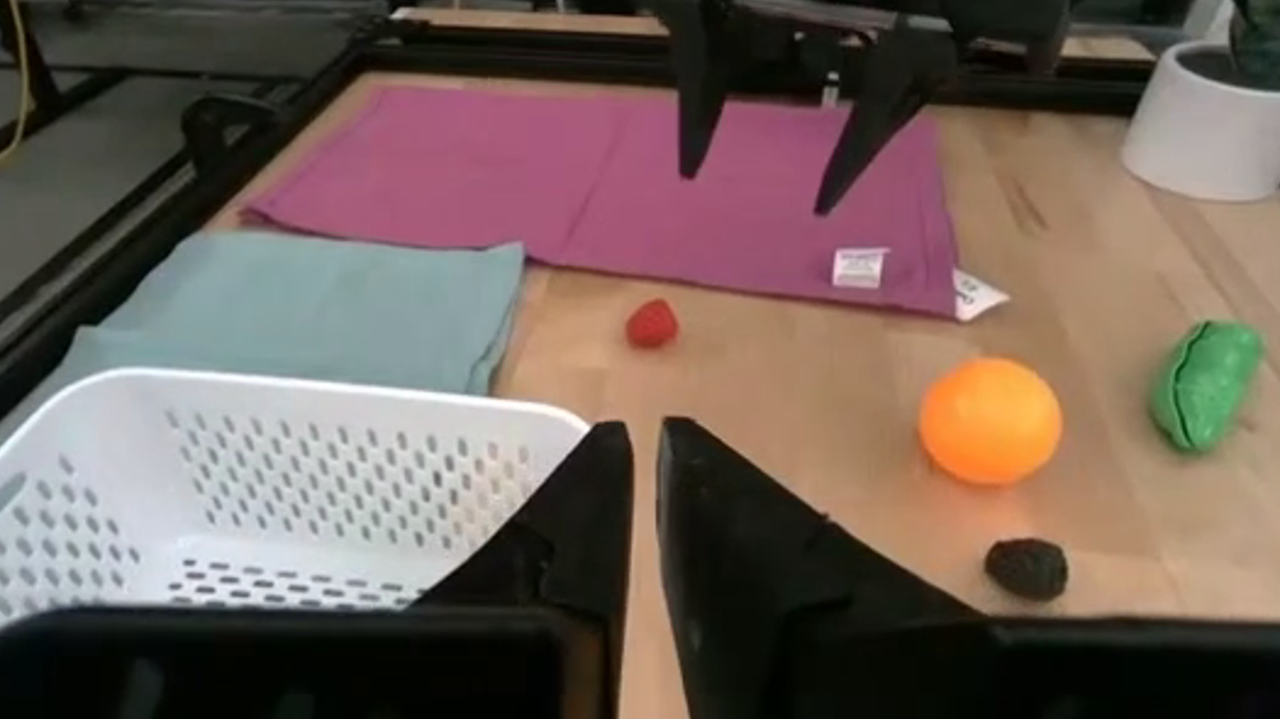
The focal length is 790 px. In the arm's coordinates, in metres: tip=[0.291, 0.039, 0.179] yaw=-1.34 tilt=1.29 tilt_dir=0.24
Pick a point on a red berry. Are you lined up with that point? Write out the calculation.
Red berry: at (649, 327)
Spot straight below the gripper: below the image
Gap right in the image ≈ 0.026 m
Gap up in the image ≈ 0.255 m
Image right, in the arm's axes = (cos(yaw), sin(yaw)) = (cos(-1.34), sin(-1.34)) = (0.229, -0.973)
Image up, in the arm's axes = (-sin(yaw), cos(yaw)) = (0.973, 0.229)
Move = gap right * image right + gap up * image up = 0.026 * (0.229, -0.973) + 0.255 * (0.973, 0.229) = (0.254, 0.033) m
Target = tip + move = (0.291, 0.039) + (0.254, 0.033) = (0.545, 0.072) m
Distance to move = sqrt(0.254^2 + 0.033^2) = 0.256 m
Lined up (within 0.02 m)? 0.256 >= 0.02, so no
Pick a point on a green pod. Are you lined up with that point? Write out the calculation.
Green pod: at (1208, 374)
Spot straight below the gripper: below the image
Gap right in the image ≈ 0.277 m
Gap up in the image ≈ 0.199 m
Image right, in the arm's axes = (cos(yaw), sin(yaw)) = (cos(-1.34), sin(-1.34)) = (0.229, -0.973)
Image up, in the arm's axes = (-sin(yaw), cos(yaw)) = (0.973, 0.229)
Move = gap right * image right + gap up * image up = 0.277 * (0.229, -0.973) + 0.199 * (0.973, 0.229) = (0.257, -0.224) m
Target = tip + move = (0.291, 0.039) + (0.257, -0.224) = (0.548, -0.185) m
Distance to move = sqrt(0.257^2 + (-0.224)^2) = 0.341 m
Lined up (within 0.02 m)? 0.341 >= 0.02, so no
